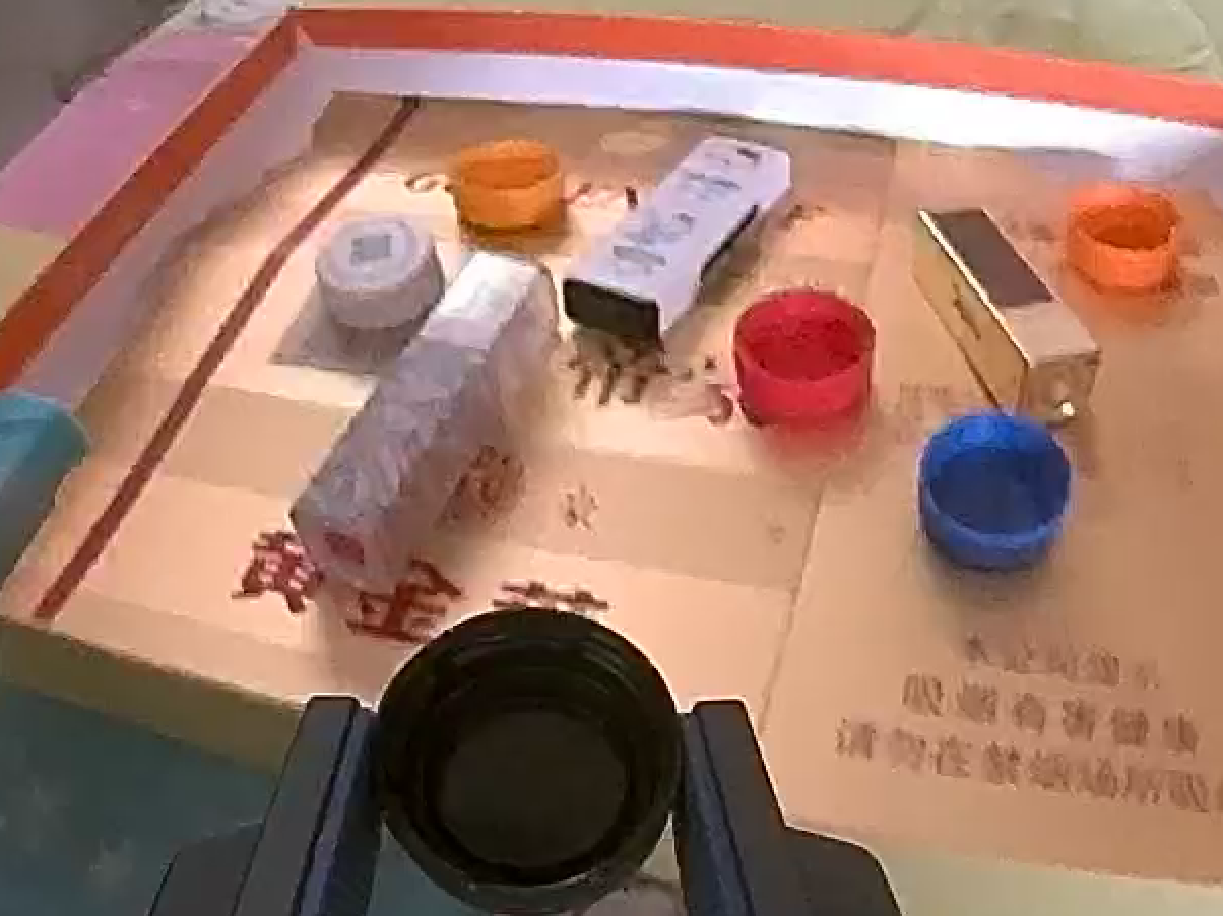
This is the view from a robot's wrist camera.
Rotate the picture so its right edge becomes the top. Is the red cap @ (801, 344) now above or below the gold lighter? below
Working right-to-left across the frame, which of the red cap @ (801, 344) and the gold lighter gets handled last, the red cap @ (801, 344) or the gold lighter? the red cap
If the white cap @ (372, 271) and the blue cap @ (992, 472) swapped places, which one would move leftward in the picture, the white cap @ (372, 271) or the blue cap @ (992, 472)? the blue cap
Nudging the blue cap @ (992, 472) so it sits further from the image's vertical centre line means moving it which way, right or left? right
